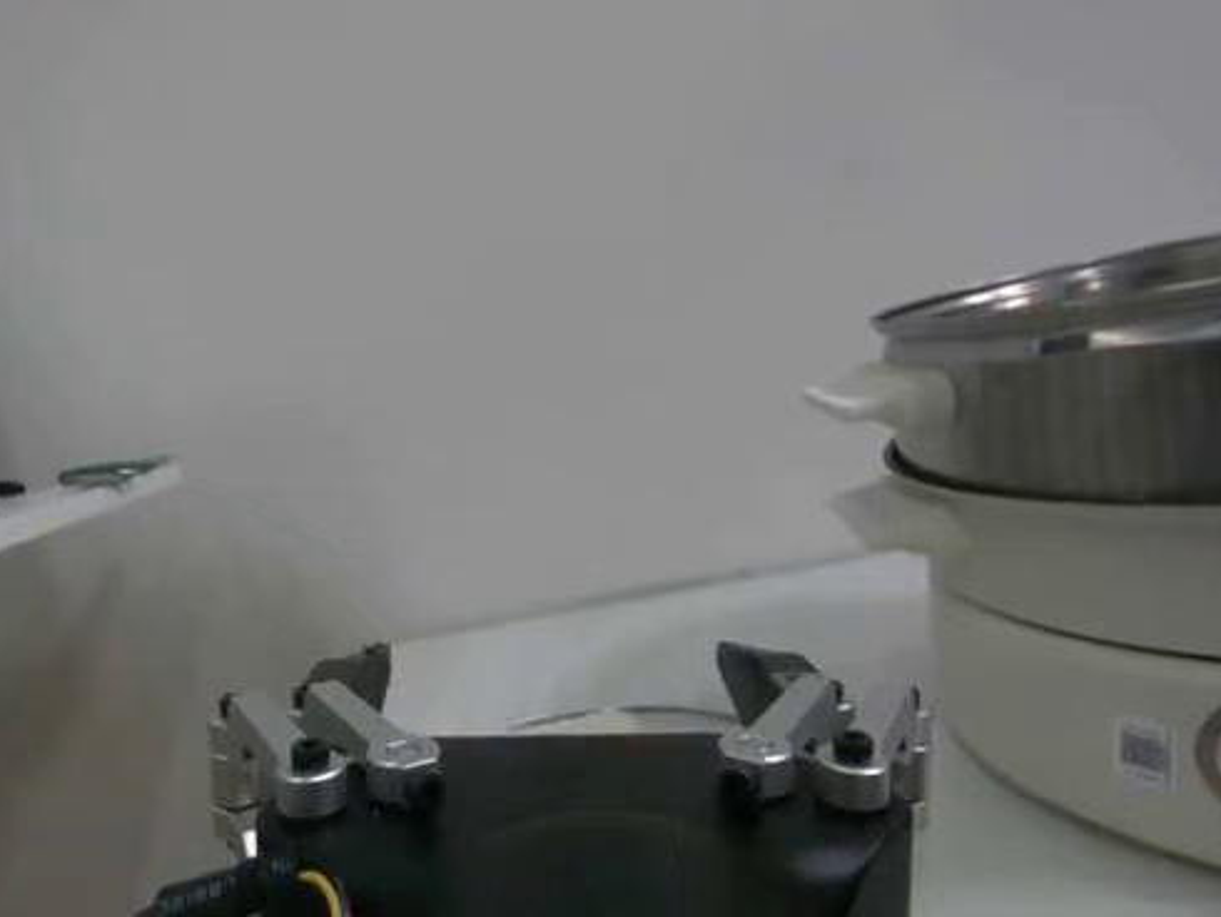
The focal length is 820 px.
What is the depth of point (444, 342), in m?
0.72
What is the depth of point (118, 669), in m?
0.82
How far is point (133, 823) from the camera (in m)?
0.84
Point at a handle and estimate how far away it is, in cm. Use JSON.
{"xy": [900, 397], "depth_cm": 34.7}
